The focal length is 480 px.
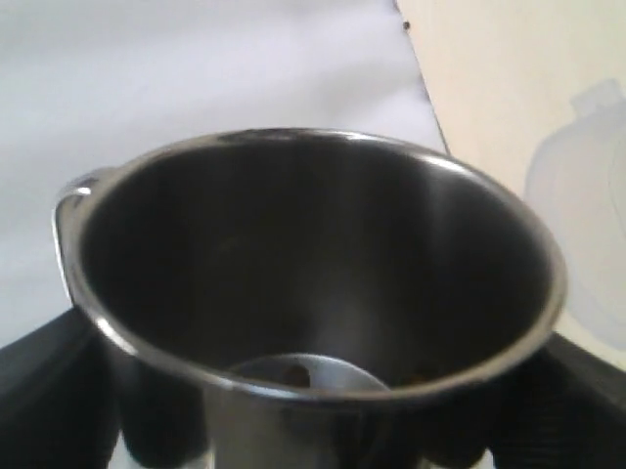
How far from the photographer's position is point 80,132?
14.12 inches

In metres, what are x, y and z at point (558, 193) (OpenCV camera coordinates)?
(0.195, -0.015, 0.382)

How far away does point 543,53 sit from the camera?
0.361 m

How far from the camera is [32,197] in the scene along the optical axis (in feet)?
1.126

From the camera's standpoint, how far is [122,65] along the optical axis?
0.375m

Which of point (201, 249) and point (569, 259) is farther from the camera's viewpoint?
point (569, 259)

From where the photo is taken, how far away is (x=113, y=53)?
0.374 metres

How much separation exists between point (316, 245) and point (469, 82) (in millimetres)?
357

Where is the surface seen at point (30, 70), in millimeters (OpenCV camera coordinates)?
(-204, -103, 354)

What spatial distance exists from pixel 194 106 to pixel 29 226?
0.485 ft

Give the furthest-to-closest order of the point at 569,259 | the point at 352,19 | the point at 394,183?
the point at 352,19 > the point at 569,259 > the point at 394,183

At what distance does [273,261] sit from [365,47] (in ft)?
1.177

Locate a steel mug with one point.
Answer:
(313, 294)

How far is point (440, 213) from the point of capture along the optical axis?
121 mm

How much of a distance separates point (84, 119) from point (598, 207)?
1.256 feet

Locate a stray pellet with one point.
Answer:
(293, 370)

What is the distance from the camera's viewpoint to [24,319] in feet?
1.084

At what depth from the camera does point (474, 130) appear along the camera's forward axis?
45.1 cm

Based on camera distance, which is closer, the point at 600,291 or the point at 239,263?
the point at 239,263
